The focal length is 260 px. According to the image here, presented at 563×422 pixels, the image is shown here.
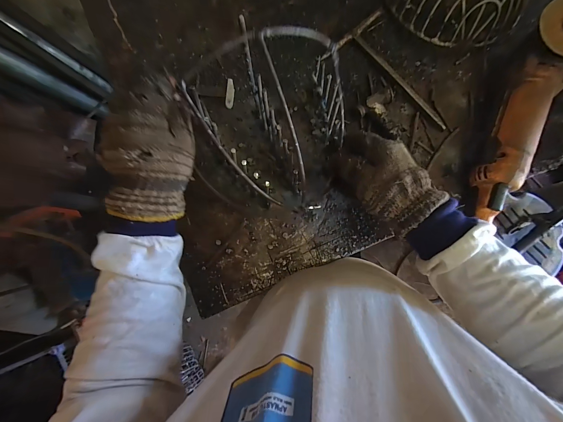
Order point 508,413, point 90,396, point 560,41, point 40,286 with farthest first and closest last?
point 40,286 > point 560,41 > point 90,396 > point 508,413

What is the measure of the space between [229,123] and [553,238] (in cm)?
108.1

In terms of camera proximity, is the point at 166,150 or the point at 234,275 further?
the point at 234,275

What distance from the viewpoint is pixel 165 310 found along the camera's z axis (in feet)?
0.93

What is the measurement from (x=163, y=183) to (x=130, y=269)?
0.300 feet

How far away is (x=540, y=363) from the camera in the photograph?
0.773 ft

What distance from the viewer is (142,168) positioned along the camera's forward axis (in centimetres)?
25.8

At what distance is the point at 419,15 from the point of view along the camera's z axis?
0.40m

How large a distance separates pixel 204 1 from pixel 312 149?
31.3 centimetres

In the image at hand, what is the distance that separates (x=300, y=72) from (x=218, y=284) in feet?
1.19

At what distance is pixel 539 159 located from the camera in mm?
416

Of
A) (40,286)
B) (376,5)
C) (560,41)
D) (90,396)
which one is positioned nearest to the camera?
(90,396)

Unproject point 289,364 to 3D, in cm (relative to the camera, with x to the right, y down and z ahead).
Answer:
(0.6, 11.8, 20.0)

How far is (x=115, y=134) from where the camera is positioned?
0.829 feet

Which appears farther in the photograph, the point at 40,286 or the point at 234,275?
the point at 40,286

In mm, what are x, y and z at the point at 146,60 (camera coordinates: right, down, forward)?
(-224, -249, 430)

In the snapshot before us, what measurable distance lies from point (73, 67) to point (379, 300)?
3.796 feet

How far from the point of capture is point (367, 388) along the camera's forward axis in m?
0.18

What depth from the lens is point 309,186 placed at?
41.1 centimetres

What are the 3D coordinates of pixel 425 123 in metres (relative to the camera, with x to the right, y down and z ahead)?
(0.230, -0.140, 0.417)

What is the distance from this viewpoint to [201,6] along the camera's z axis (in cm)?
43.7

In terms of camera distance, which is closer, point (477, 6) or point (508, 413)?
point (508, 413)

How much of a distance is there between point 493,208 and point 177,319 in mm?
431
